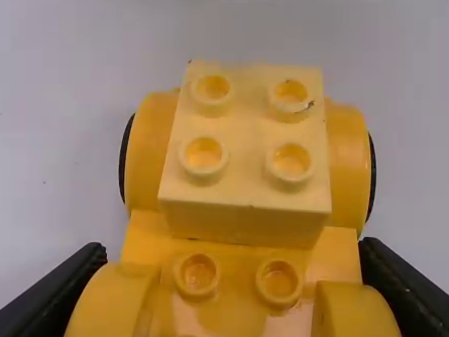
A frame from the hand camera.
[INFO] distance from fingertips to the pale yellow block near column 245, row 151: 3 cm
